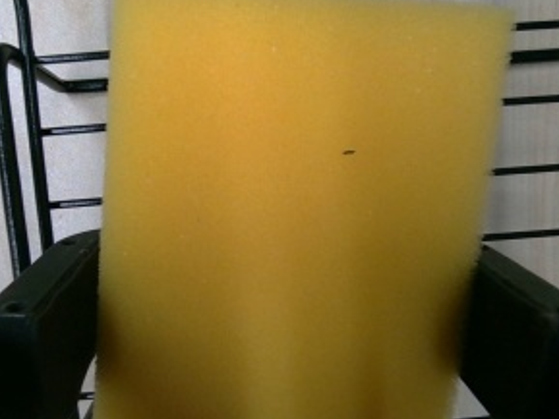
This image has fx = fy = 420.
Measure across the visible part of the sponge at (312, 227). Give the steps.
Real size: about 6.2 cm
Edge pixels: (104, 217), (479, 236)
Size in the image = sqrt((479 - 104)^2 + (236 - 217)^2) = 375 px
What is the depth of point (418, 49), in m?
0.061
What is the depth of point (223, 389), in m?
0.067
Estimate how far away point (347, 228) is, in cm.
6.3
